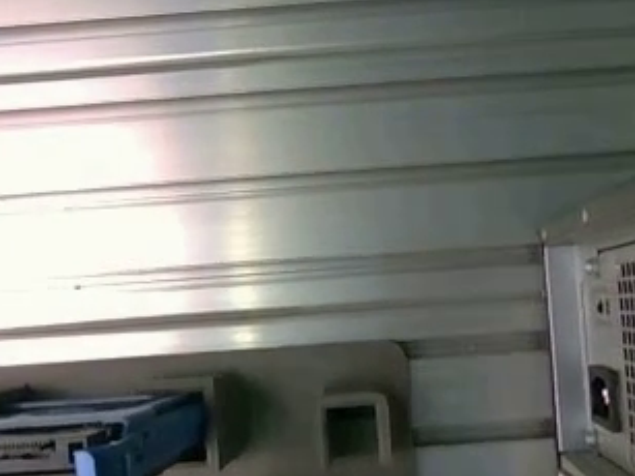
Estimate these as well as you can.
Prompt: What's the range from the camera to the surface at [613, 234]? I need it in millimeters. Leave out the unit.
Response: 283

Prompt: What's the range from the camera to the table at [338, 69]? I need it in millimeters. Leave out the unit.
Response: 383

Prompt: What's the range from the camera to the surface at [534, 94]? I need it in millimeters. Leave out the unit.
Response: 375

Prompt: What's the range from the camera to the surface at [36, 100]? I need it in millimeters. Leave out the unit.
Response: 393

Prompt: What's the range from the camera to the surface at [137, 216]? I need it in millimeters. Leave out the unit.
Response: 384

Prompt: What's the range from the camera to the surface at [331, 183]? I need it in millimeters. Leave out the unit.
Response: 379

